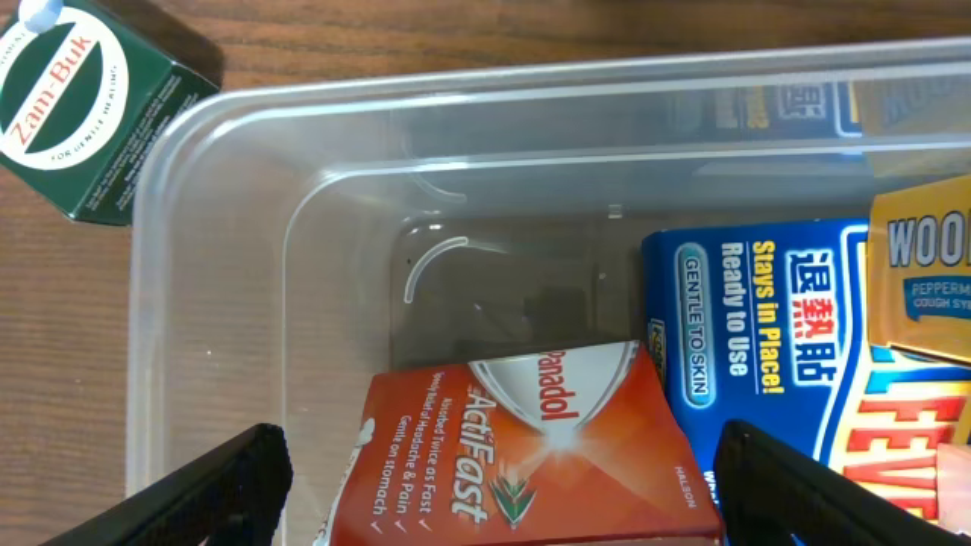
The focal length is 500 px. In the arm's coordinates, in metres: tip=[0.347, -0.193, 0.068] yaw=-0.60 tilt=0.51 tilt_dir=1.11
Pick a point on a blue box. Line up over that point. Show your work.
Blue box: at (766, 358)
Going straight down, the gripper lands at: (503, 381)
Error right in the image ~ 0.073 m
Error up in the image ~ 0.014 m
Image right, in the arm's axes = (cos(yaw), sin(yaw)) = (cos(-0.60), sin(-0.60)) = (0.825, -0.565)
Image up, in the arm's axes = (-sin(yaw), cos(yaw)) = (0.565, 0.825)
Move = error right * image right + error up * image up = 0.073 * (0.825, -0.565) + 0.014 * (0.565, 0.825) = (0.068, -0.030) m
Goal = tip + move = (0.347, -0.193) + (0.068, -0.030) = (0.415, -0.223) m
Distance to move = sqrt(0.068**2 + (-0.030)**2) = 0.074 m
Lined up before moving (within 0.02 m)? 0.074 >= 0.02, so no
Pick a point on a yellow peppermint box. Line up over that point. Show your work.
Yellow peppermint box: at (918, 298)
Going straight down, the gripper lands at: (503, 381)
Error right in the image ~ 0.099 m
Error up in the image ~ 0.030 m
Image right, in the arm's axes = (cos(yaw), sin(yaw)) = (cos(-0.60), sin(-0.60)) = (0.825, -0.565)
Image up, in the arm's axes = (-sin(yaw), cos(yaw)) = (0.565, 0.825)
Move = error right * image right + error up * image up = 0.099 * (0.825, -0.565) + 0.030 * (0.565, 0.825) = (0.099, -0.031) m
Goal = tip + move = (0.347, -0.193) + (0.099, -0.031) = (0.446, -0.224) m
Distance to move = sqrt(0.099**2 + (-0.031)**2) = 0.104 m
Lined up before moving (within 0.02 m)? 0.104 >= 0.02, so no
